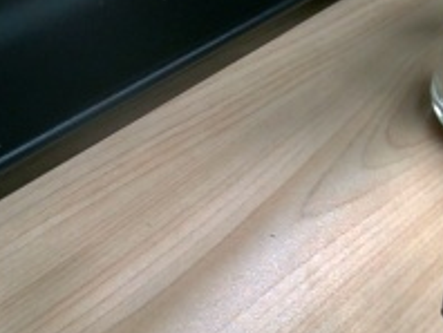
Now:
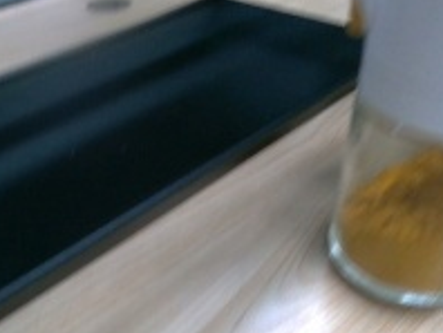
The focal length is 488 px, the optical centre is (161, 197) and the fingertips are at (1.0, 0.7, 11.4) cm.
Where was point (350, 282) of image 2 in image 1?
out of view
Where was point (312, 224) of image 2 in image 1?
[401, 82]
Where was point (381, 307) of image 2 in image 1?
out of view
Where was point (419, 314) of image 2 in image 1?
out of view
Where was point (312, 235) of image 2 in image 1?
[402, 94]
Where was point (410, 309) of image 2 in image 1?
out of view
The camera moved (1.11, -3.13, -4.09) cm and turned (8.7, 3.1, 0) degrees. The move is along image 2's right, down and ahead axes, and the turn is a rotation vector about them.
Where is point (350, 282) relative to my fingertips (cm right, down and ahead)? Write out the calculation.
Match in image 1: out of view, so can't triangulate
Estimated depth ≈ 22.5 cm
Right of the camera = (x - centre x) * depth / focal length = (350 - 161) * 22.5 / 488 = 8.7 cm
Down from the camera = (y - centre y) * depth / focal length = (282 - 197) * 22.5 / 488 = 3.9 cm
Offset = (right, down, depth) - fingertips = (8.7, 3.9, 22.5) - (1.0, 0.7, 11.4) = (7.7, 3.2, 11.1) cm
Between the fingers? no
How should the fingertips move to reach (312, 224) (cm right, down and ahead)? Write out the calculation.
Match in image 1: (401, 82)
Lens distortion: small
With the camera's turn undone = (401, 82) rotated by (-8.7, -3.1, 0) degrees = (364, 160)
Disparity in y = 160 - 224 = -64 px
Pixels from centre = 160 - 197 = -37 px
Depth = (focal length * move down - pixels from centre * move ahead) / disparity = (488 * (-3.13) - (-37) * (-4.09)) / (-64) = (-1527.44 - 151.33) / (-64) = -1678.77 / (-64) = 26.2 cm
Right of the camera = (x - centre x) * depth / focal length = (312 - 161) * 26.2 / 488 = 8.1 cm
Down from the camera = (y - centre y) * depth / focal length = (224 - 197) * 26.2 / 488 = 1.4 cm
Offset = (right, down, depth) - fingertips = (8.1, 1.4, 26.2) - (1.0, 0.7, 11.4) = (7.1, 0.7, 14.8) cm
Between the fingers? no
